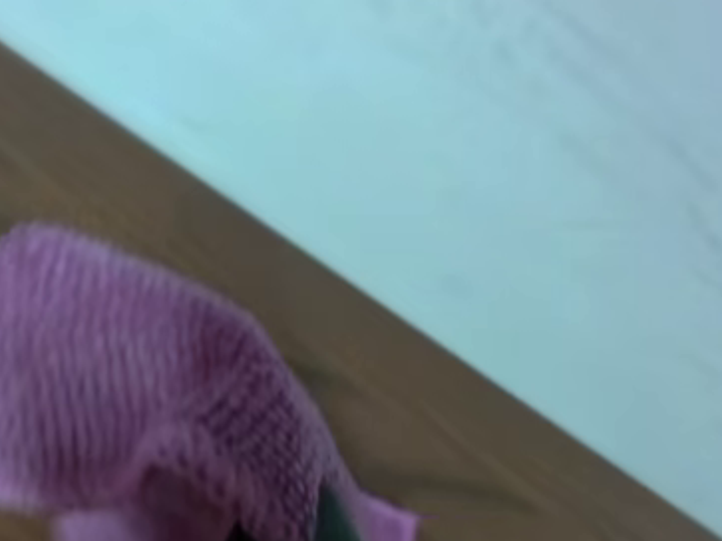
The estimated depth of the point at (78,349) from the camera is ten centimetres.
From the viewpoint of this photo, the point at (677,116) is thirty-one centimetres away.
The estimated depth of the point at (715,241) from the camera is thirty-four centimetres.
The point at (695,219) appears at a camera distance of thirty-four centimetres.
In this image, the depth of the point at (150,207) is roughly thirty centimetres.
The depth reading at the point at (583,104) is thirty-one centimetres.
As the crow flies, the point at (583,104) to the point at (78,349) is twenty-seven centimetres.
